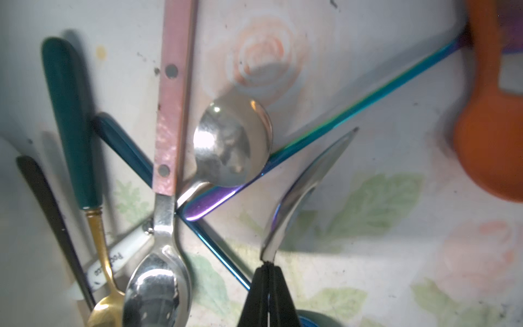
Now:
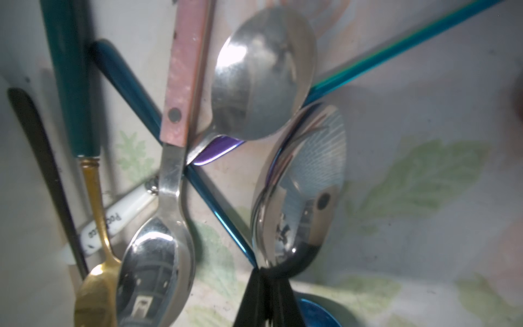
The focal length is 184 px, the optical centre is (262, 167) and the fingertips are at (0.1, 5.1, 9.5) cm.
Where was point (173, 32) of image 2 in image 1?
[157, 103]
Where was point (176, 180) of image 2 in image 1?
[169, 222]
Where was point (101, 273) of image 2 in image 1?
[106, 305]
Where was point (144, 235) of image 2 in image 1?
[143, 269]
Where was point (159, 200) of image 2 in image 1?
[155, 239]
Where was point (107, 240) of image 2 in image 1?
[111, 276]
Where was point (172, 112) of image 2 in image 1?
[161, 168]
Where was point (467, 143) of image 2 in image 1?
[405, 174]
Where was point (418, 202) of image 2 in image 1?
[373, 223]
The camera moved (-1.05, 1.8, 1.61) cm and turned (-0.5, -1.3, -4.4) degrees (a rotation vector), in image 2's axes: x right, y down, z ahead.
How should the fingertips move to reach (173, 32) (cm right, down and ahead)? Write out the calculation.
Match in image 1: (157, 103)
Lens distortion: small
Corrected for the turn = (157, 103) rotated by (0.5, 1.3, 4.4) degrees = (167, 94)
Parallax in y = 94 - 32 = 62 px
Pixels from centre = 94 - 167 = -73 px
Depth = (focal length · move down - pixels from centre · move ahead) / parallax = (184 · 1.8 - (-73) · 1.61) / 62 = (331.2 - (-117.53)) / 62 = 448.73 / 62 = 7.2 cm
Right of the camera ≈ -3.5 cm
Down from the camera ≈ -5.0 cm
From the fingertips = (right, down, depth) - fingertips = (-3.5, -5.0, 7.2) - (0.1, 5.1, 9.5) = (-3.6, -10.1, -2.3) cm
Would closing now pinch that exact spot? no
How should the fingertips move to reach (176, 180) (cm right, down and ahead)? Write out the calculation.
Match in image 1: (169, 222)
Lens distortion: small, but non-square pixels can throw off triangulation
Depth by eye ≈ 9.2 cm
Right of the camera = (x - centre x) · depth / focal length = (176 - 262) · 9.2 / 184 = -4.3 cm
Down from the camera = (y - centre y) · depth / focal length = (180 - 167) · 9.2 / 184 = 0.7 cm
From the fingertips = (right, down, depth) - fingertips = (-4.3, 0.7, 9.2) - (0.1, 5.1, 9.5) = (-4.4, -4.4, -0.3) cm
Would closing now pinch that exact spot? no
